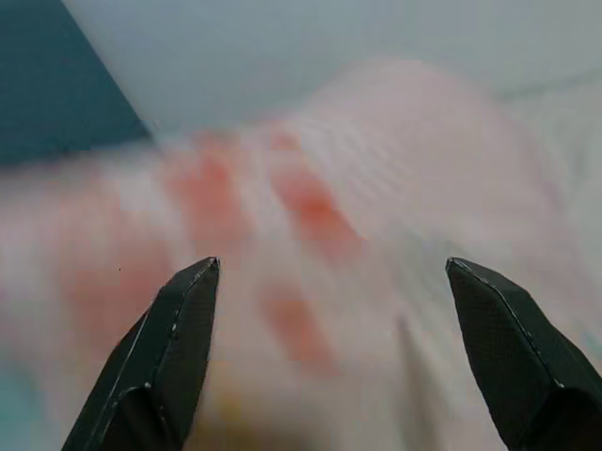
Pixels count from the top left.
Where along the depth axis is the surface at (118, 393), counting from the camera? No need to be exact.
About 6 cm.

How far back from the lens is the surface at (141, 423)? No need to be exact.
The surface at (141, 423) sits about 7 cm away.

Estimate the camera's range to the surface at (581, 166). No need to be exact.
Maybe 56 cm.

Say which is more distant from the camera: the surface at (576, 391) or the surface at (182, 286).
I think the surface at (182, 286).

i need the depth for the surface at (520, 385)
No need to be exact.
8 cm or so.

